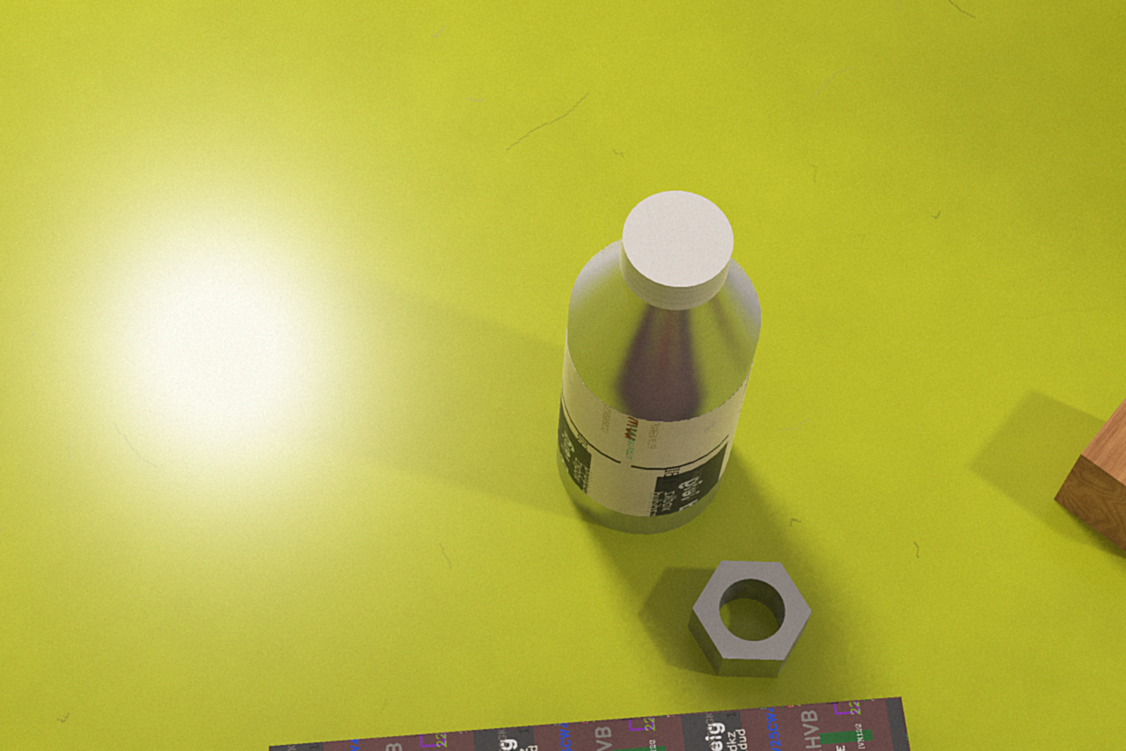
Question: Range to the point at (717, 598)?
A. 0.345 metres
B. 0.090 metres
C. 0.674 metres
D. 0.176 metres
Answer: C.

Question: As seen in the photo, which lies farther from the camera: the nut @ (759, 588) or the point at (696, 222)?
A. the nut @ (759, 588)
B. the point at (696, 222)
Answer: A.

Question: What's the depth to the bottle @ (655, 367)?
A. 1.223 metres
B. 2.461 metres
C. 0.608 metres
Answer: C.

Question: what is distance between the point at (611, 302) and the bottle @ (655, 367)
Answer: 0.022 metres

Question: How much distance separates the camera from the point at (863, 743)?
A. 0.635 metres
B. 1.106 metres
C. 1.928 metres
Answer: A.

